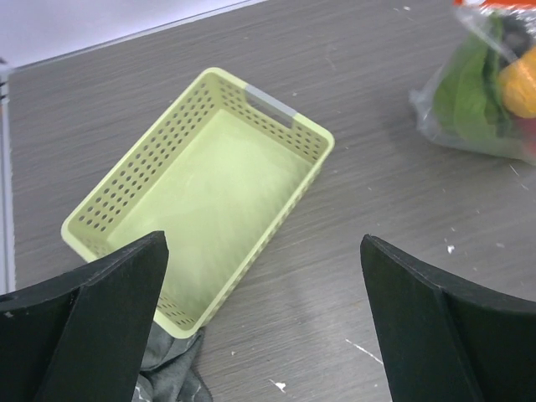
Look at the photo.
How far in front of the end effector tip, along its axis, is the round yellow-orange toy fruit at (517, 77) (millimetres)?
=> roughly 194 mm
side-to-side offset of the round yellow-orange toy fruit at (517, 77) from fingertips
(in millimetres)
=> 228 mm to the right
